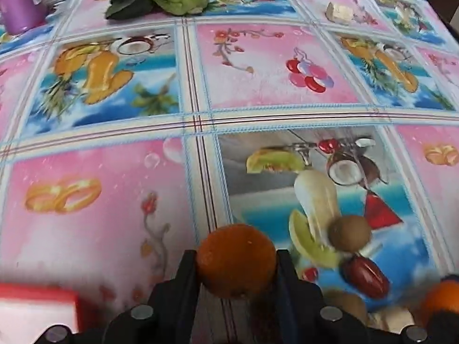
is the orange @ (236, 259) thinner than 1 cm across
No
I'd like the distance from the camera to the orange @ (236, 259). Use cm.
About 10.3 cm from the camera.
